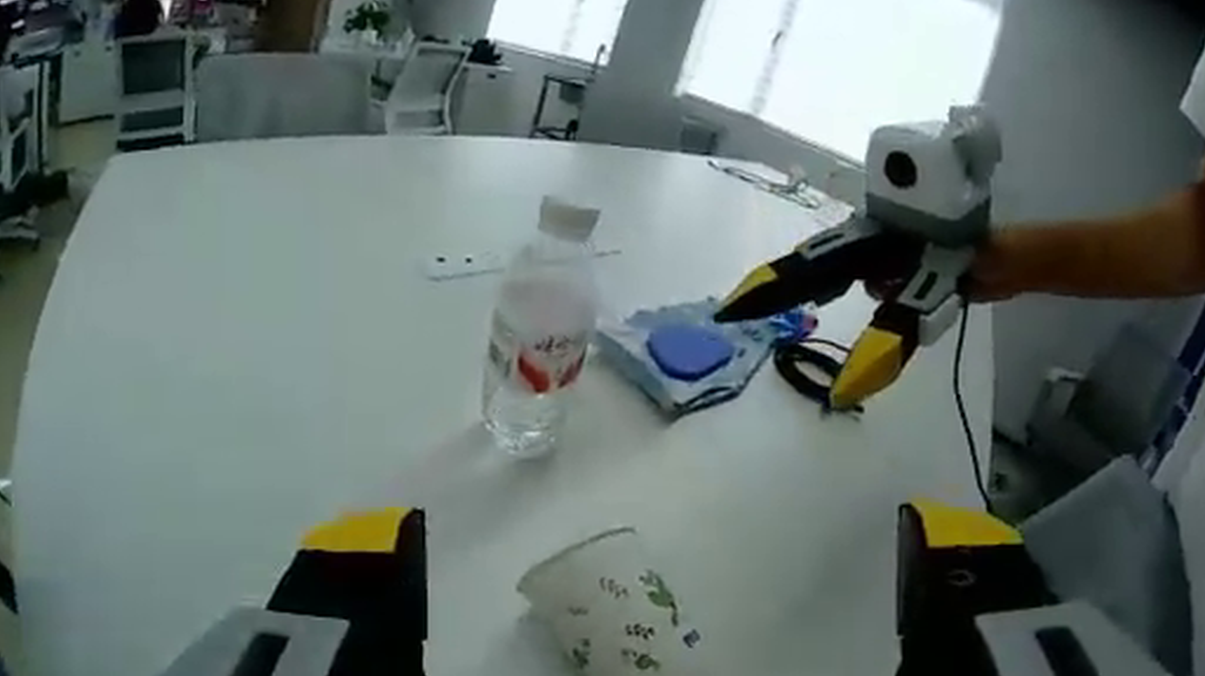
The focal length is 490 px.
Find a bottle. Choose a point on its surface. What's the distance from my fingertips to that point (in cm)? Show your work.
Where the fingertips would meet: at (653, 485), depth ≈ 12.4 cm
Bottle: at (539, 325), depth ≈ 26.6 cm
Forward = object depth − fingertip depth = 26.6 − 12.4 = 14.2 cm
Right of the fingertips ≈ -6.6 cm
Down from the fingertips ≈ -3.4 cm
Distance = √(forward² + right² + down²) = √(14.2² + (-6.6)² + (-3.4)²) = 16.0 cm
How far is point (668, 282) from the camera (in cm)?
65.4
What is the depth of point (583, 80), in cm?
335.7
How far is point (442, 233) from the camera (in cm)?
57.4
